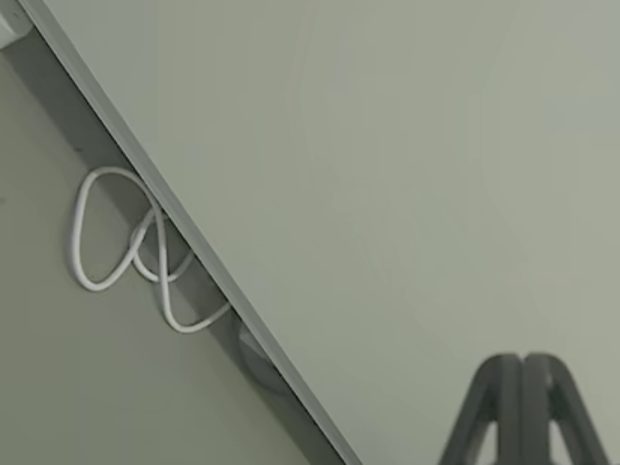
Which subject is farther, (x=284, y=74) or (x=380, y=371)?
(x=380, y=371)

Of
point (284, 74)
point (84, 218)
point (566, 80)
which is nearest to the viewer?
point (566, 80)

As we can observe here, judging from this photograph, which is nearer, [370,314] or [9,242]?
[9,242]

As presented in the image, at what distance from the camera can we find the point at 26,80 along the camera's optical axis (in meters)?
0.82

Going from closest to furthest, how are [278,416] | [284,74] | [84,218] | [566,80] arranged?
[566,80], [284,74], [84,218], [278,416]

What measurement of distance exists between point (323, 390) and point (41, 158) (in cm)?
36.9

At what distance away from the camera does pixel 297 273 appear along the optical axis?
0.81m

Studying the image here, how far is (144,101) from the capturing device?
2.500 feet

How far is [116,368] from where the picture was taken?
2.548 feet

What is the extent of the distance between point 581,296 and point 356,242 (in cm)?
23.9

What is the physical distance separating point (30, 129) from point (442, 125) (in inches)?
15.22

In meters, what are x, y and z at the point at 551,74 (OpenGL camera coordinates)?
(0.206, 0.141, -0.626)

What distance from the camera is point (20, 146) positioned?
781mm

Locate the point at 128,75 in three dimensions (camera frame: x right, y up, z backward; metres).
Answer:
(-0.154, 0.139, -0.755)

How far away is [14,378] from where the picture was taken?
0.68 m

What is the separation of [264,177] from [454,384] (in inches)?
12.01

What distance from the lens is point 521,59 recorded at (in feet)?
2.06

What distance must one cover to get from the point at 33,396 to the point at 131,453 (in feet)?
0.36

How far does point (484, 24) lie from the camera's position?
62.7 cm

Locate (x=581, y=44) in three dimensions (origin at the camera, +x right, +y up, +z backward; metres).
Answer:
(0.226, 0.164, -0.607)

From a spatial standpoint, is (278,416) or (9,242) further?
(278,416)

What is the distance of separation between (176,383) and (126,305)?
0.10m

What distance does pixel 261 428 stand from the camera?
921 millimetres
